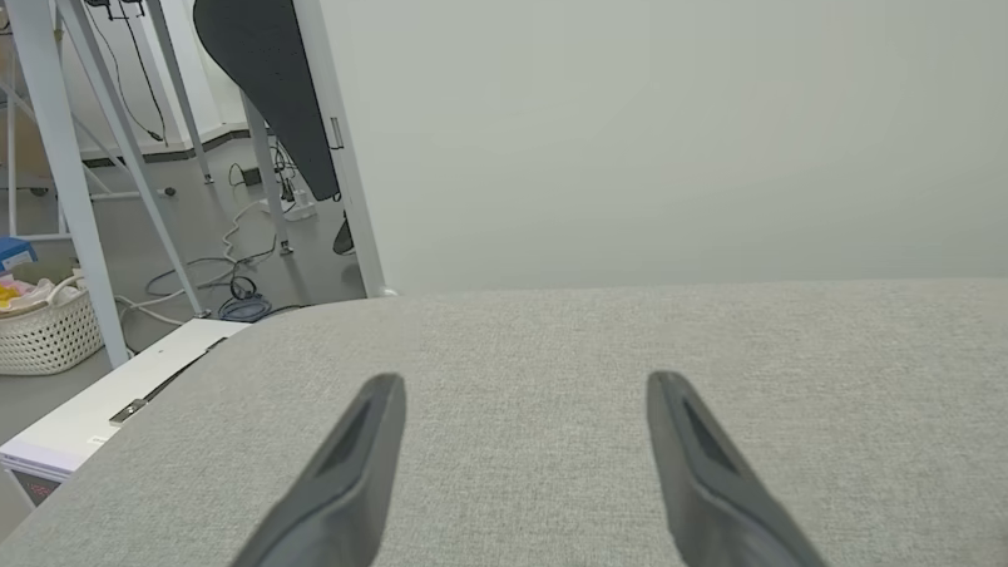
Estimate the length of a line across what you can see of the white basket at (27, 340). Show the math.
Real size ≈ 13.0 cm
Edge pixels: (19, 315), (38, 374)
Apparent size = √((38 − 19)² + (374 − 315)²) = 62 px
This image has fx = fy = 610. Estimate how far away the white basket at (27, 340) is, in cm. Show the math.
Distance = focal length × real size / apparent size = 610 × 13.0 / 62 = 127.9 cm
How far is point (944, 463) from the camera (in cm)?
26.3
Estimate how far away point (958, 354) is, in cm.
33.0
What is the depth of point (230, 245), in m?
1.804
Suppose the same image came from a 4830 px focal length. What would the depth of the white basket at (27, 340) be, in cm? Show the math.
Distance = focal length × real size / apparent size = 4830 × 13.0 / 62 = 1012.7 cm
